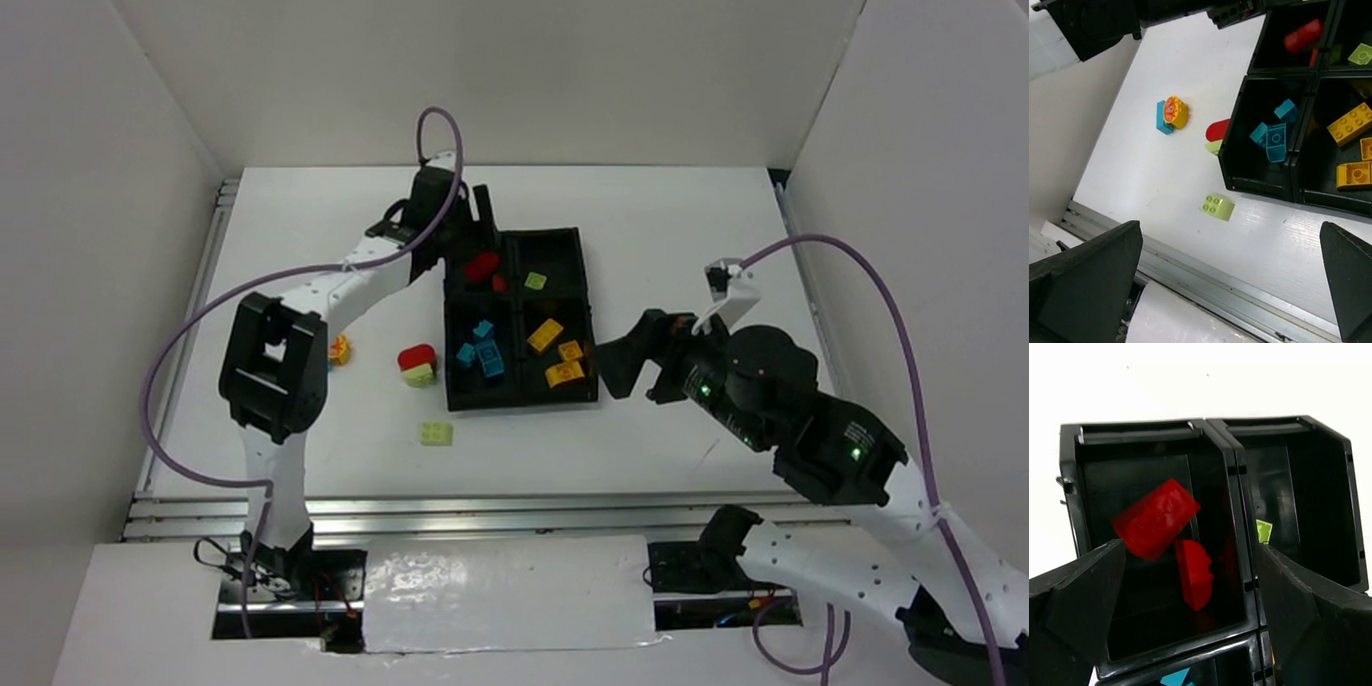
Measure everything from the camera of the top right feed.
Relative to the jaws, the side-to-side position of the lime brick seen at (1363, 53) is 18.5 cm to the right.
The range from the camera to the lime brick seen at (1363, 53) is 46.4 cm.
